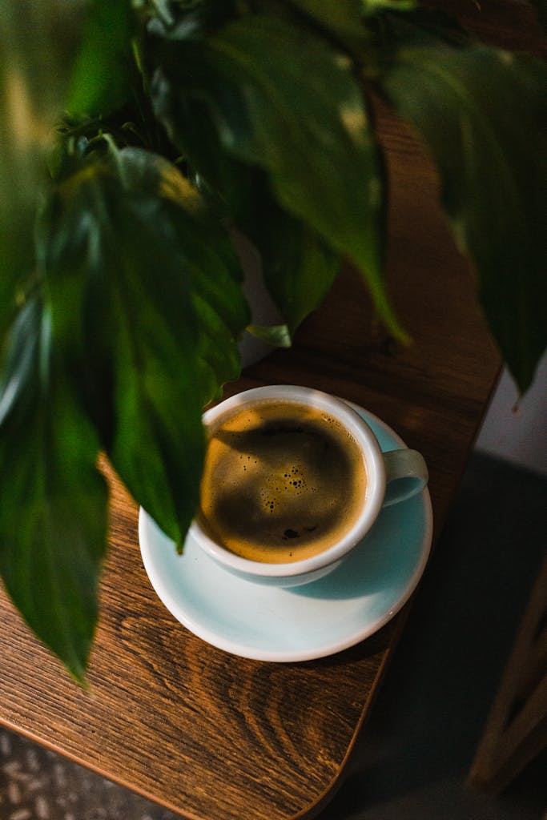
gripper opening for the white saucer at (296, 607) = 12 cm
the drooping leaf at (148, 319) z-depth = 40 cm
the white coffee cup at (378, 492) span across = 9 cm
